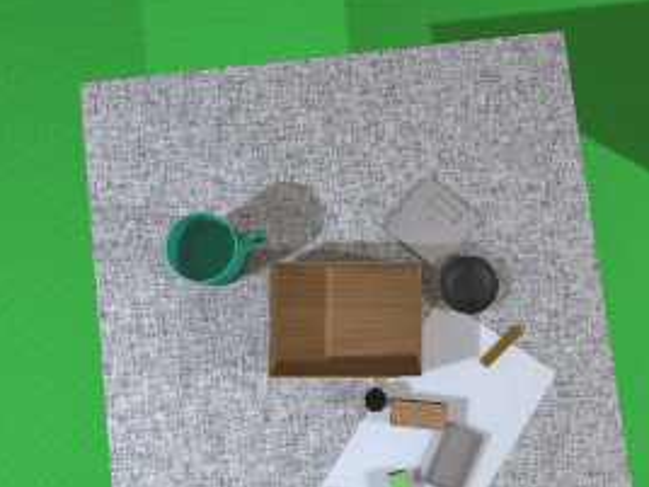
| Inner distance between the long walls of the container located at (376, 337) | 0.162 metres |
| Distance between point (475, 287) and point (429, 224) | 0.122 metres |
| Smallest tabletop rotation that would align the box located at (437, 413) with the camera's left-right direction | 6° |
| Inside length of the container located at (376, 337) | 0.217 metres |
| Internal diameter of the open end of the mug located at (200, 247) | 0.094 metres |
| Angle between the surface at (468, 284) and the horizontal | 1° |
